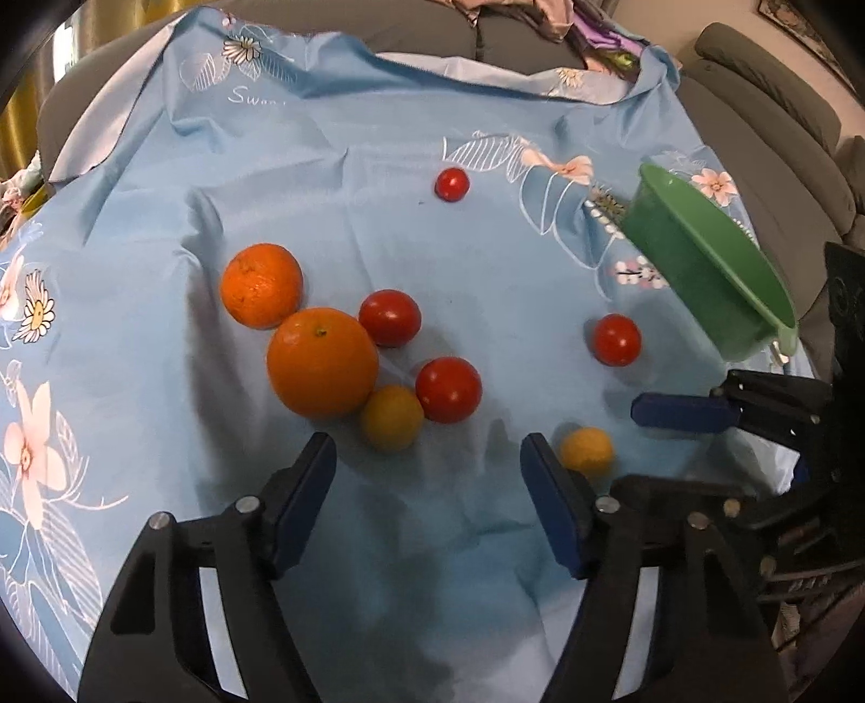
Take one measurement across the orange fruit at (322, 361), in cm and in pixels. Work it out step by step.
Actual size ≈ 3.6 cm
Edge pixels: (322, 307), (322, 418)
Size in pixels = 418 - 307 = 111 px
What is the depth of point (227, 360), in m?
0.108
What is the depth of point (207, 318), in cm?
10.6
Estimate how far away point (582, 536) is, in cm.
6.2
